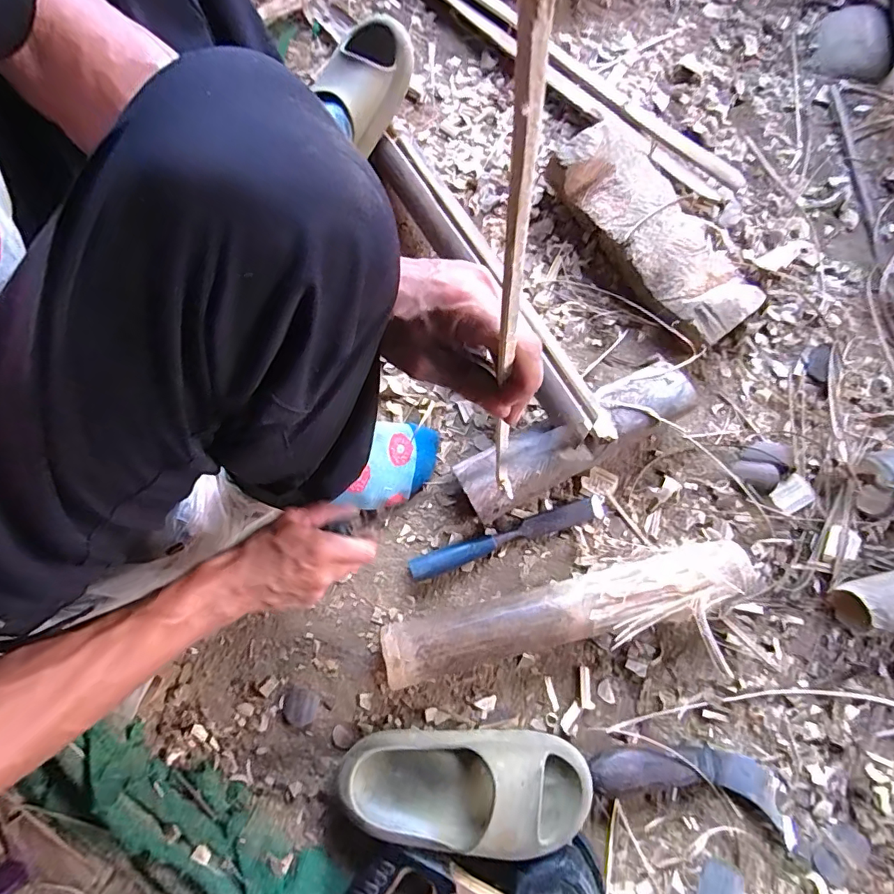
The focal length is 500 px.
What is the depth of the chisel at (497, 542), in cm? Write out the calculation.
Edges: (408, 573), (602, 503)
Real size parallel to the image plane ≈ 23.6 cm
Apparent size = √((602 − 408)² + (573 − 503)²) = 206 px
Distance = focal length × real size ÷ apparent size = 500 × 23.6 ÷ 206 = 57.3 cm
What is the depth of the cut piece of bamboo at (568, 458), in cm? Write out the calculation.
Edges: (467, 498), (689, 379)
Real size parallel to the image plane ≈ 28.6 cm
Apparent size = √((689 − 467)² + (498 − 379)²) = 252 px
Distance = focal length × real size ÷ apparent size = 500 × 28.6 ÷ 252 = 56.7 cm
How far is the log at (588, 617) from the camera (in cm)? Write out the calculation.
Edges: (385, 669), (754, 567)
Real size parallel to the image plane ≈ 41.3 cm
Apparent size = √((754 − 385)² + (669 − 567)²) = 383 px
Distance = focal length × real size ÷ apparent size = 500 × 41.3 ÷ 383 = 53.9 cm
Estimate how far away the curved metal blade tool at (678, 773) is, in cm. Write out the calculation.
Edges: (590, 758), (775, 794)
Real size parallel to the image plane ≈ 19.8 cm
Apparent size = √((775 − 590)² + (794 − 758)²) = 188 px
Distance = focal length × real size ÷ apparent size = 500 × 19.8 ÷ 188 = 52.7 cm
